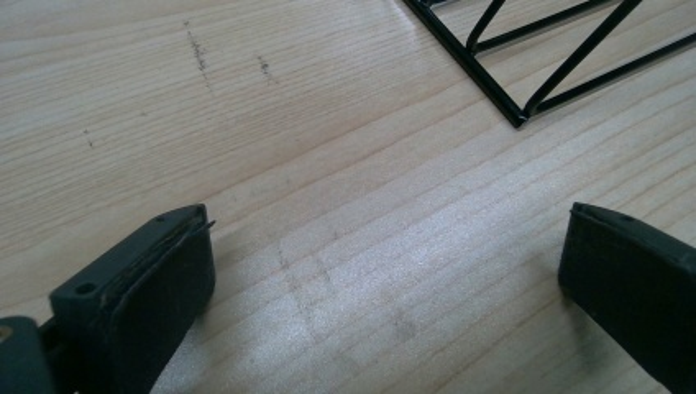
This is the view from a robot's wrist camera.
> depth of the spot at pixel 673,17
14.1 cm or so.
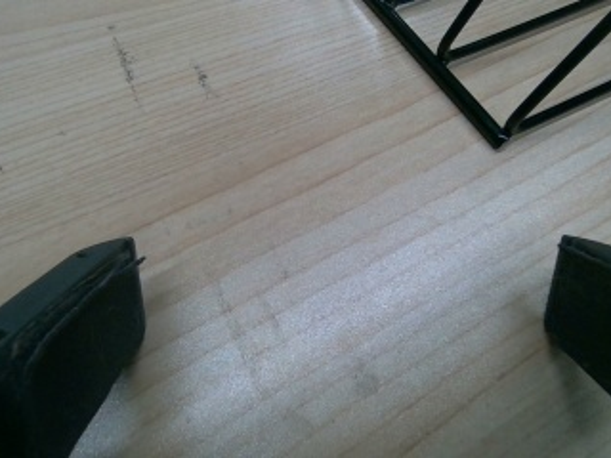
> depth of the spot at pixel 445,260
10.5 cm or so.
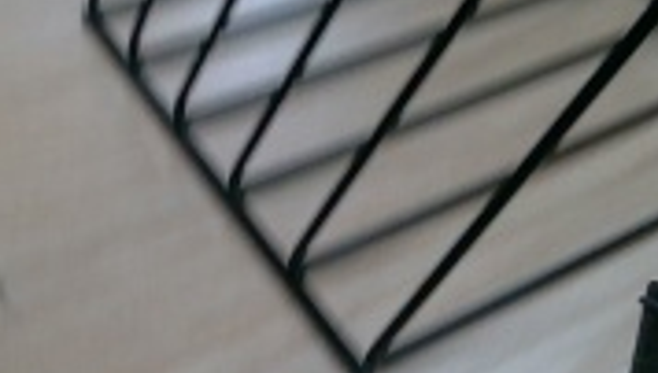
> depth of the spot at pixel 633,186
25.1 cm or so.
